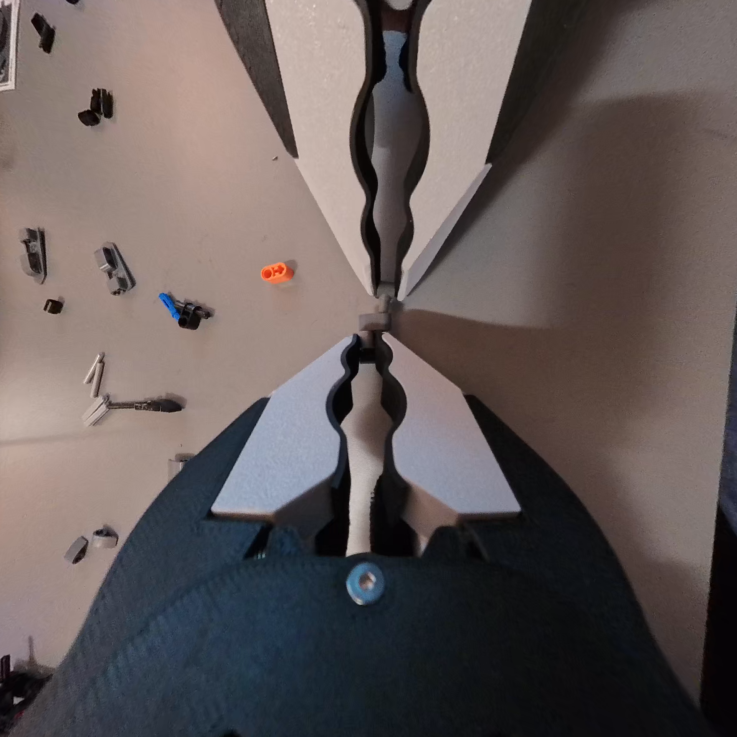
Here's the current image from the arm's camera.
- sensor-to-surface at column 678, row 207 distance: 12 cm
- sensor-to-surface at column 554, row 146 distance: 14 cm
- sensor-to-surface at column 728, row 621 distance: 12 cm
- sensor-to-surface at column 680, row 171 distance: 12 cm
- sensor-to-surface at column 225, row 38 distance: 18 cm
